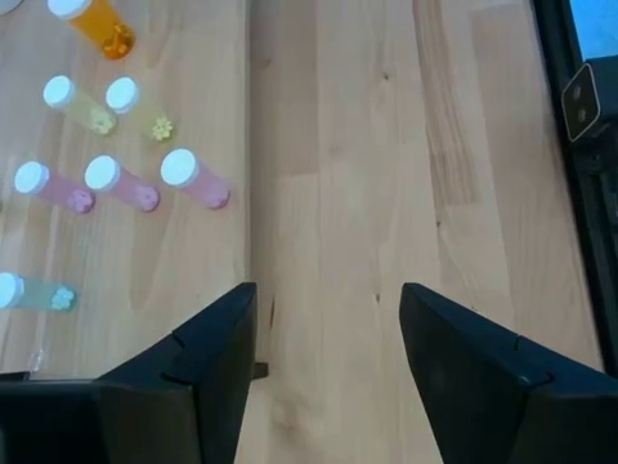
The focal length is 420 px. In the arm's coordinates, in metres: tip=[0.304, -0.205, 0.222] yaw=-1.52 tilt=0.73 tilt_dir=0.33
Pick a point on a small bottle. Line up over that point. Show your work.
Small bottle: at (67, 98)
Where the gripper would land: (375, 359)
Error right in the image ~ -0.228 m
Error up in the image ~ 0.201 m
Image right, in the arm's axes = (cos(yaw), sin(yaw)) = (cos(-1.52), sin(-1.52)) = (0.051, -0.999)
Image up, in the arm's axes = (-sin(yaw), cos(yaw)) = (0.999, 0.051)
Move = error right * image right + error up * image up = -0.228 * (0.051, -0.999) + 0.201 * (0.999, 0.051) = (0.189, 0.238) m
New position = tip + move = (0.304, -0.205) + (0.189, 0.238) = (0.493, 0.033) m
Length of the move = sqrt(0.189**2 + 0.238**2) = 0.304 m
Lined up before the move (within 0.02 m)? 0.304 >= 0.02, so no
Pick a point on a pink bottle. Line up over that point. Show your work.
Pink bottle: at (110, 179)
Where the gripper would land: (375, 359)
Error right in the image ~ -0.175 m
Error up in the image ~ 0.121 m
Image right, in the arm's axes = (cos(yaw), sin(yaw)) = (cos(-1.52), sin(-1.52)) = (0.051, -0.999)
Image up, in the arm's axes = (-sin(yaw), cos(yaw)) = (0.999, 0.051)
Move = error right * image right + error up * image up = -0.175 * (0.051, -0.999) + 0.121 * (0.999, 0.051) = (0.112, 0.181) m
New position = tip + move = (0.304, -0.205) + (0.112, 0.181) = (0.416, -0.024) m
Length of the move = sqrt(0.112**2 + 0.181**2) = 0.213 m
Lined up before the move (within 0.02 m)? 0.213 >= 0.02, so no
